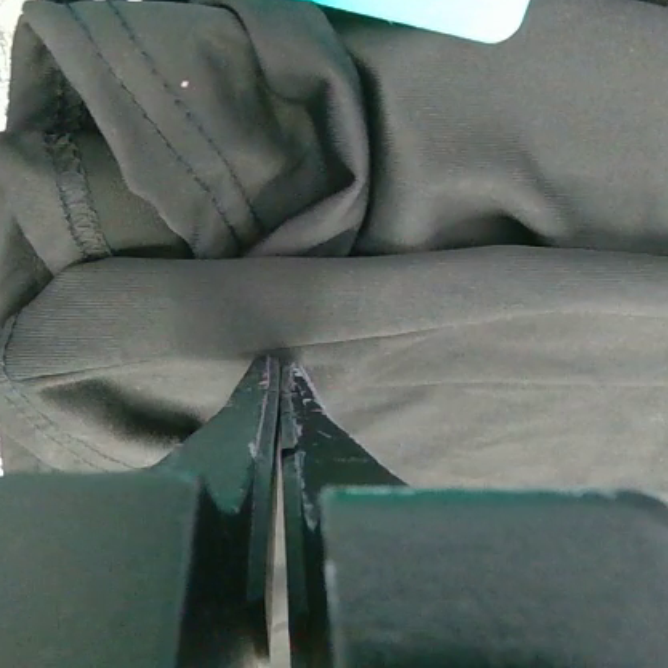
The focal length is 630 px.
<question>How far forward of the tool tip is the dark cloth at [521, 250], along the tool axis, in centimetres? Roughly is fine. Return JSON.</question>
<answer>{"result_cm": 2}</answer>
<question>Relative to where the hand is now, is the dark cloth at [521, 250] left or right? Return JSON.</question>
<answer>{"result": "right"}</answer>
